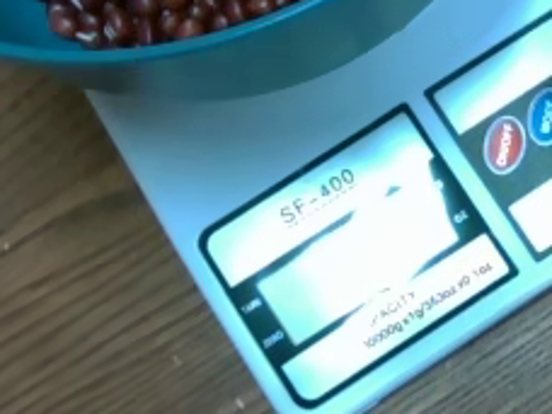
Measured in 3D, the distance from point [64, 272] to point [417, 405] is 11.2 cm.
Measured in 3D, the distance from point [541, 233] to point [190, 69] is 10.4 cm.
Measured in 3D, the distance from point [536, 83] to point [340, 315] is 8.2 cm.
